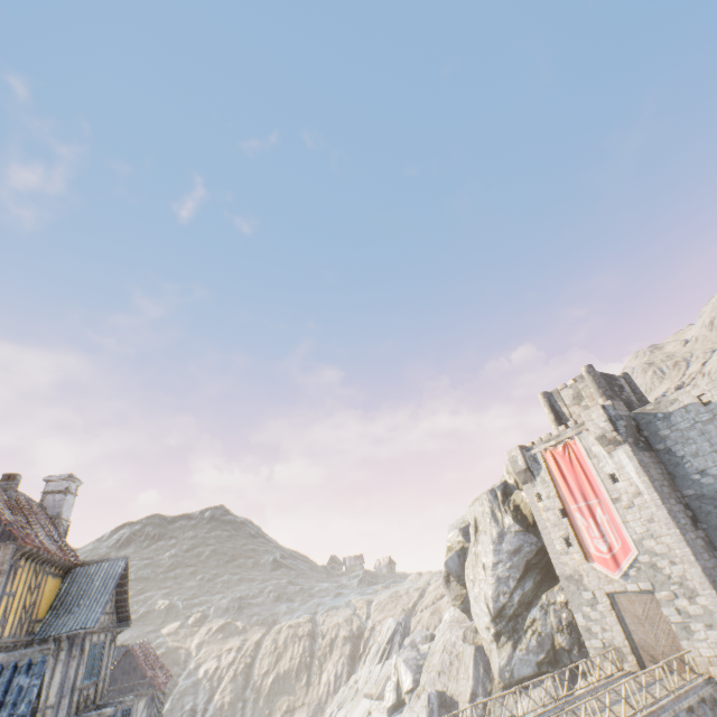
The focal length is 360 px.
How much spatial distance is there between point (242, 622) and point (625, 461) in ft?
248

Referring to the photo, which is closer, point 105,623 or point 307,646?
point 105,623

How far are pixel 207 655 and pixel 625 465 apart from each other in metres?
69.0

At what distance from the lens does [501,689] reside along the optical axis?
1146 inches

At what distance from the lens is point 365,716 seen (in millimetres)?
37594

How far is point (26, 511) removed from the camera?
1634 centimetres

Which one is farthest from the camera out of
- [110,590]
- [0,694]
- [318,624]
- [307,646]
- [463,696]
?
[318,624]

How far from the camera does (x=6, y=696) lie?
18.1 feet

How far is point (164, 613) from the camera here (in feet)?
243

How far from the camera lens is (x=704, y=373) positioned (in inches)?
2152

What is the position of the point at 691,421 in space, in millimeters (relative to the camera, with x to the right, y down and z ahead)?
(21484, 4080, 23109)

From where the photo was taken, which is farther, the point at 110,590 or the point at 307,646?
the point at 307,646

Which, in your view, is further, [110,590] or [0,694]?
[110,590]

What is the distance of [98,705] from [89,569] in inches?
228

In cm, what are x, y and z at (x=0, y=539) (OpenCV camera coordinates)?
(-1349, 682, 1351)

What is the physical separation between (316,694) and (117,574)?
4571 cm

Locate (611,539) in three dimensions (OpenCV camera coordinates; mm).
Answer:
(16571, 11868, 23516)

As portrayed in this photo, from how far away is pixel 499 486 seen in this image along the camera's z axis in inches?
1378

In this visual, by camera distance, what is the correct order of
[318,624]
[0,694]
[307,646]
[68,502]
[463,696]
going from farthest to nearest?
[318,624], [307,646], [463,696], [68,502], [0,694]

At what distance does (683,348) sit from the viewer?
253 ft

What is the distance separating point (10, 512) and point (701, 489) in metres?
36.3

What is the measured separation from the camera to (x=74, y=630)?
15.3 m

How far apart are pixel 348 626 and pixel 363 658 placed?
1012cm
